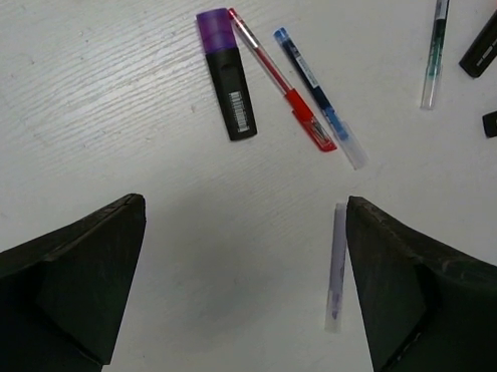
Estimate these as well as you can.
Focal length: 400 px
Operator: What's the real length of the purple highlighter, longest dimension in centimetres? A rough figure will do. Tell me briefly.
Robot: 10cm end to end.
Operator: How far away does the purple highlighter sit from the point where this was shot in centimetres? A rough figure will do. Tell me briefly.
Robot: Somewhere near 31cm.
